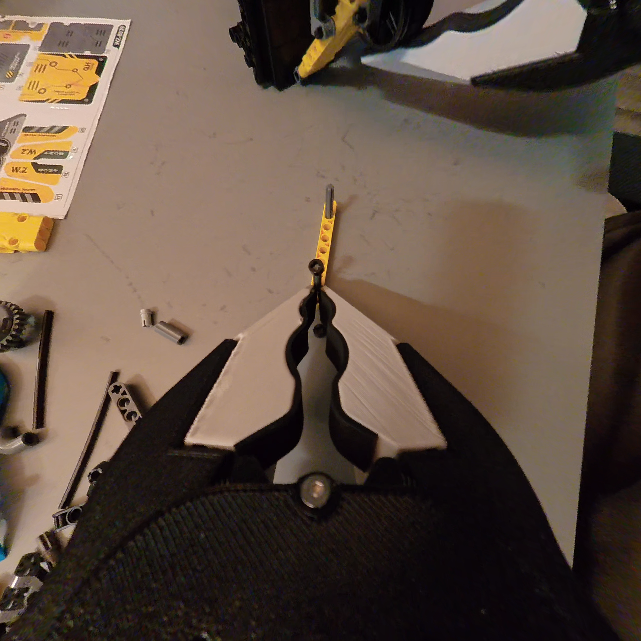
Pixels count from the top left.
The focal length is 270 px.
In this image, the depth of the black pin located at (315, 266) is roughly 13.7 cm.
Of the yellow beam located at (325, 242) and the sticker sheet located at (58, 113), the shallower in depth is the yellow beam.
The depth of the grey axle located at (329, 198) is 15.8 cm.
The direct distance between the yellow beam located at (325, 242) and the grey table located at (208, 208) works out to 8.2 cm.
